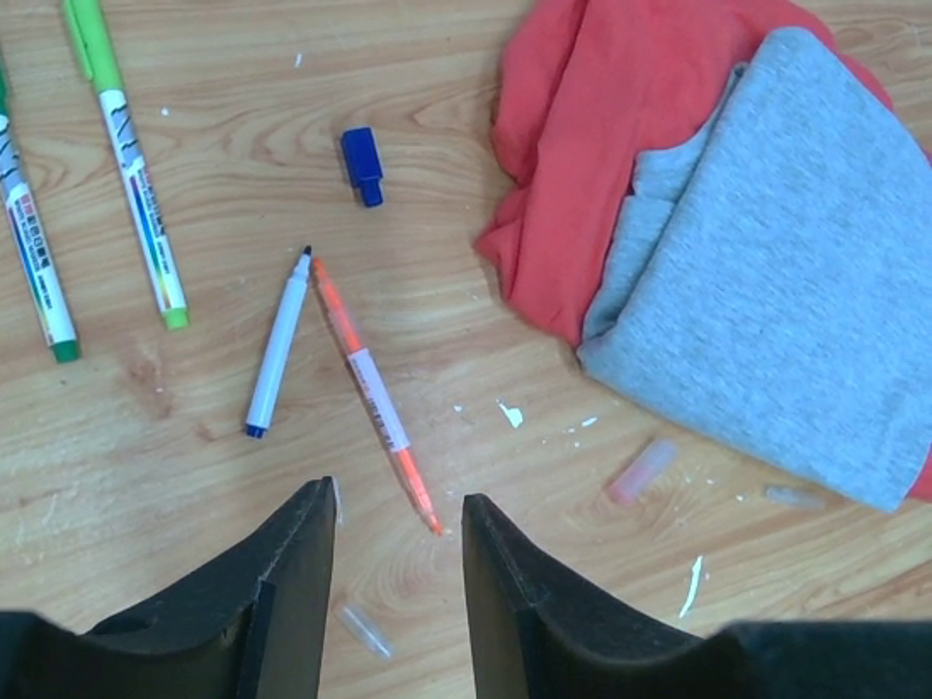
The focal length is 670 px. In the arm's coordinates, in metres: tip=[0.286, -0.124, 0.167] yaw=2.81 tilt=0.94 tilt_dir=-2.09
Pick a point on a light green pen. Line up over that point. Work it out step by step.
Light green pen: pixel (87, 26)
Where the gripper would land: (314, 469)
Error right in the image ≈ -0.099 m
Error up in the image ≈ 0.177 m
Image right, in the arm's axes = (cos(yaw), sin(yaw)) = (cos(2.81), sin(2.81)) = (-0.946, 0.326)
Image up, in the arm's axes = (-sin(yaw), cos(yaw)) = (-0.326, -0.946)
Move = error right × image right + error up × image up = -0.099 × (-0.946, 0.326) + 0.177 × (-0.326, -0.946) = (0.036, -0.200) m
New position = tip + move = (0.286, -0.124) + (0.036, -0.200) = (0.322, -0.324) m
Distance to move = √(0.036² + (-0.200)²) = 0.203 m
Lined up to begin with (within 0.02 m)? 0.203 ≥ 0.02, so no
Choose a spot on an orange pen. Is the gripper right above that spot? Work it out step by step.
Orange pen: pixel (385, 417)
Where the gripper would land: (314, 469)
Error right in the image ≈ 0.030 m
Error up in the image ≈ 0.024 m
Image right, in the arm's axes = (cos(yaw), sin(yaw)) = (cos(2.81), sin(2.81)) = (-0.946, 0.326)
Image up, in the arm's axes = (-sin(yaw), cos(yaw)) = (-0.326, -0.946)
Move = error right × image right + error up × image up = 0.030 × (-0.946, 0.326) + 0.024 × (-0.326, -0.946) = (-0.036, -0.013) m
New position = tip + move = (0.286, -0.124) + (-0.036, -0.013) = (0.250, -0.137) m
Distance to move = √((-0.036)² + (-0.013)²) = 0.038 m
Lined up (within 0.02 m)? 0.038 ≥ 0.02, so no
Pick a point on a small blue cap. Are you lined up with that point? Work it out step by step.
Small blue cap: pixel (359, 145)
Where the gripper would land: (314, 469)
Error right in the image ≈ 0.014 m
Error up in the image ≈ 0.143 m
Image right, in the arm's axes = (cos(yaw), sin(yaw)) = (cos(2.81), sin(2.81)) = (-0.946, 0.326)
Image up, in the arm's axes = (-sin(yaw), cos(yaw)) = (-0.326, -0.946)
Move = error right × image right + error up × image up = 0.014 × (-0.946, 0.326) + 0.143 × (-0.326, -0.946) = (-0.060, -0.131) m
New position = tip + move = (0.286, -0.124) + (-0.060, -0.131) = (0.226, -0.255) m
Distance to move = √((-0.060)² + (-0.131)²) = 0.144 m
Lined up (within 0.02 m)? 0.144 ≥ 0.02, so no
